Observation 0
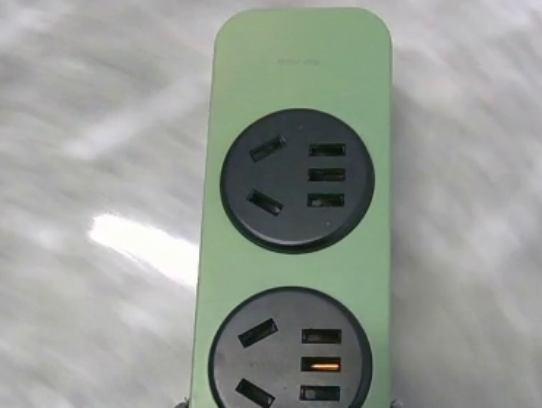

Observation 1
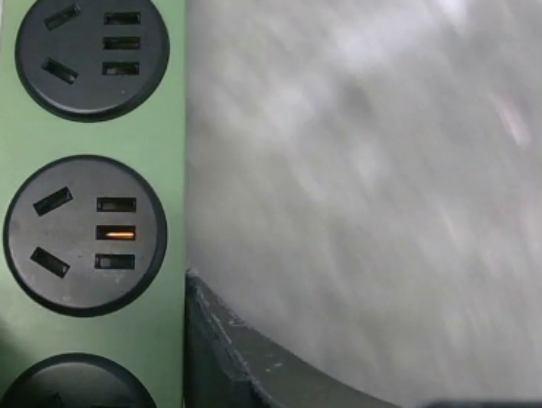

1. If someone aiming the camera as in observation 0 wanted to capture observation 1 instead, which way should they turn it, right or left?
Right.
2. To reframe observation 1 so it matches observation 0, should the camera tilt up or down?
Up.
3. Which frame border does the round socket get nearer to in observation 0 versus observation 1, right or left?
Right.
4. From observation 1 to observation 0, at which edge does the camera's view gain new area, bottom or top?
Top.
